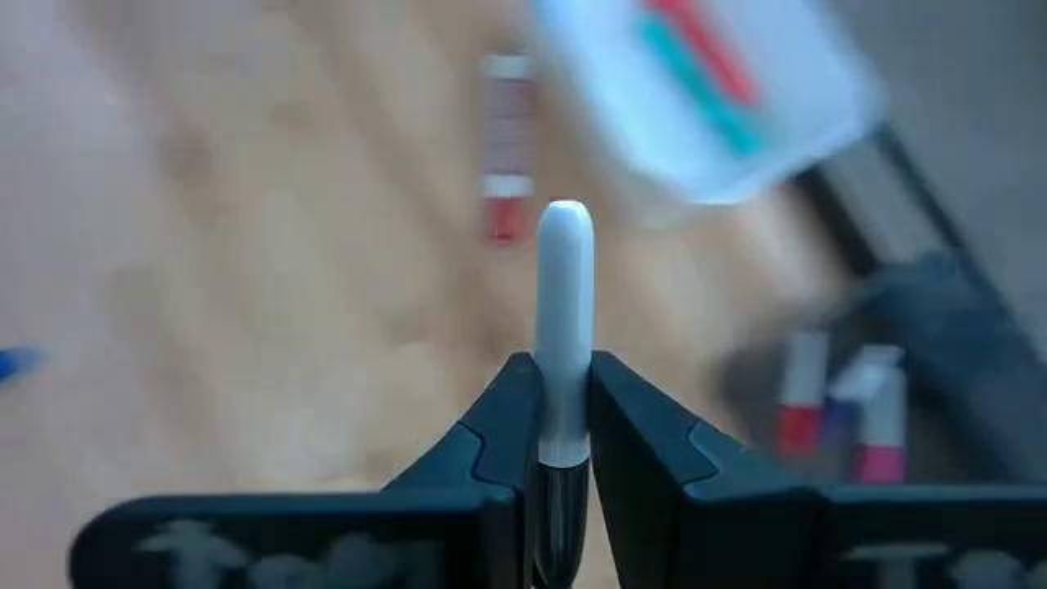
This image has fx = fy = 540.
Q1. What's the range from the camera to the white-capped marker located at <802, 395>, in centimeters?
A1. 33.9 cm

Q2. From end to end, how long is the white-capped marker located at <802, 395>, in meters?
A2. 0.082 m

